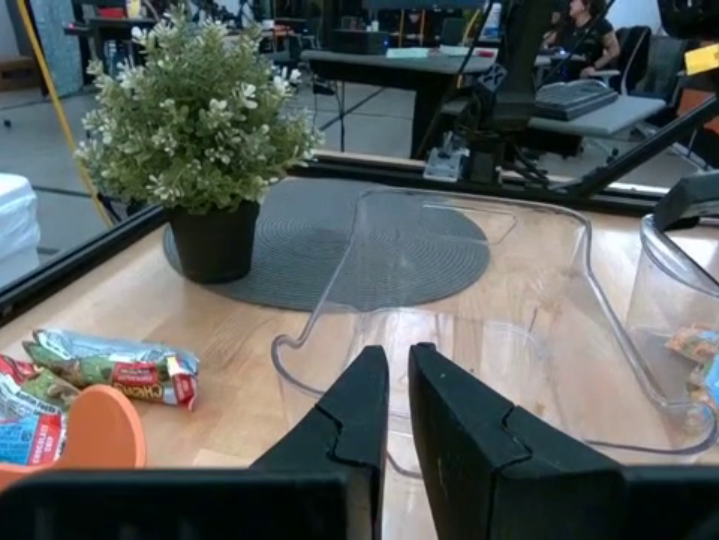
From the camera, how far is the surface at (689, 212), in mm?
330 mm.

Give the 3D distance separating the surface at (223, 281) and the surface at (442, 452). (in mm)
414 mm.

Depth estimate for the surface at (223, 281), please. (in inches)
18.4 in.

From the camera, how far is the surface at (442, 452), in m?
0.080 m.

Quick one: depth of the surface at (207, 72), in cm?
35.7 cm.

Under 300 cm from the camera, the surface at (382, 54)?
Yes.

